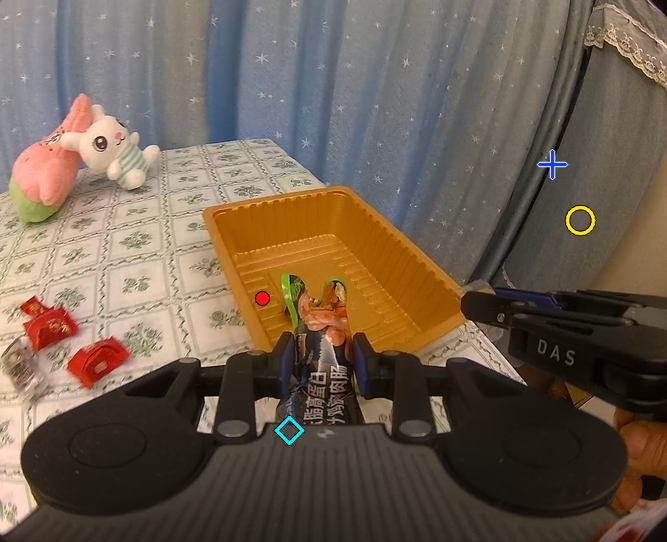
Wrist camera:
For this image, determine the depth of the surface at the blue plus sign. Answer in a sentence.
It's roughly 0.854 m from the lens.
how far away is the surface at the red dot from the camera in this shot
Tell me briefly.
Somewhere near 0.347 m.
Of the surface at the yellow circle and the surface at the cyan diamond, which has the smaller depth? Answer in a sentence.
The surface at the cyan diamond is the nearer one.
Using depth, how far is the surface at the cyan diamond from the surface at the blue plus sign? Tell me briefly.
~1.209 m
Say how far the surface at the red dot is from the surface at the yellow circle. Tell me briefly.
About 1.015 m apart.
